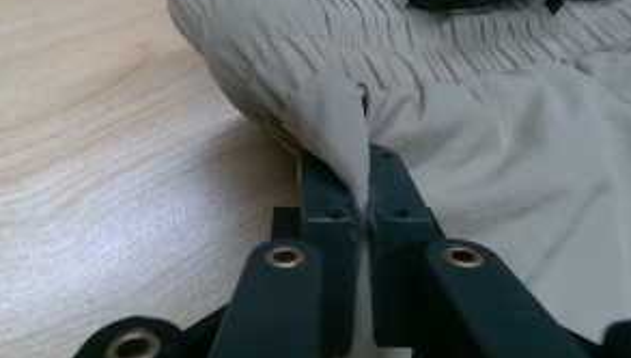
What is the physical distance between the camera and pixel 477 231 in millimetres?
138

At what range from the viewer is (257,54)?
0.108m

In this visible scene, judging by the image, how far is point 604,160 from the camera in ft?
0.543

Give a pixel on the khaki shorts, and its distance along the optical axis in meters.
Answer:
(530, 145), 0.163 meters

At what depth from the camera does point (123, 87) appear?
152 millimetres

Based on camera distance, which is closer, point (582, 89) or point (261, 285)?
point (261, 285)

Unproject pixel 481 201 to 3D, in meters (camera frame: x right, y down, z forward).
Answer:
(0.050, 0.007, 0.145)

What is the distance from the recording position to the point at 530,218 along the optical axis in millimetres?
145

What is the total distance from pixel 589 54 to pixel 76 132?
0.638 feet

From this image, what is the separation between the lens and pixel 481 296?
0.065 metres

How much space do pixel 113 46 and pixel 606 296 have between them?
17.3cm

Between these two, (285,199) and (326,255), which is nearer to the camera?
(326,255)

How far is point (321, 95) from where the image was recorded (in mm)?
100

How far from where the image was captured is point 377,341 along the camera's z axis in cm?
8.3

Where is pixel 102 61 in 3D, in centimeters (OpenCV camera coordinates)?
(-7.3, -4.0, 15.6)

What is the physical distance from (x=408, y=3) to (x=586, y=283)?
11.3 cm

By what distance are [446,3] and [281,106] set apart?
104mm

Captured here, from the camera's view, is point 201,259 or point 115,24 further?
point 115,24
